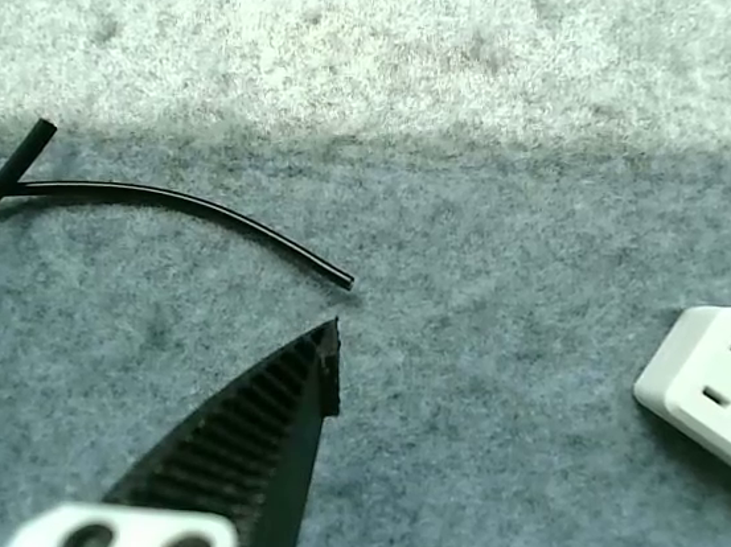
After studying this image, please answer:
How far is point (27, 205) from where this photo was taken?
0.167 m

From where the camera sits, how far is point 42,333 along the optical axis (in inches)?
6.42

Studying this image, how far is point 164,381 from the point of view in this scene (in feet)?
0.522

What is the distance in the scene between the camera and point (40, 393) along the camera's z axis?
16.2 cm

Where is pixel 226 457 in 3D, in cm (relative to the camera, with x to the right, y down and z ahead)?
(-2.1, 2.8, 9.3)

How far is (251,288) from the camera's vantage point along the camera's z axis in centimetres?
16.0

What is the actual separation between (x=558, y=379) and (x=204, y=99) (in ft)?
0.400

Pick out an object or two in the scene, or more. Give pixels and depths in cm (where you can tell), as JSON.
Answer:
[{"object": "white plastic outlet block", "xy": [721, 387], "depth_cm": 13.4}, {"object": "fuzzy grey carpet", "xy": [480, 98], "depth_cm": 16.2}, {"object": "thin black cable", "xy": [164, 197]}]

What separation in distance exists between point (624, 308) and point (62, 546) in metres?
0.134

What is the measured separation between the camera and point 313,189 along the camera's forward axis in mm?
162

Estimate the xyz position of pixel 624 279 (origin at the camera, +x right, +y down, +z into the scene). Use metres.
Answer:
(0.067, 0.002, 0.155)

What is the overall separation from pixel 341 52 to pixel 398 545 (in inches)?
5.19

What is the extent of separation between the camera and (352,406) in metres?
0.156

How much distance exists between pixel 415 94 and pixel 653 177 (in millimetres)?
67

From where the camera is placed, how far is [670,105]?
0.159 meters
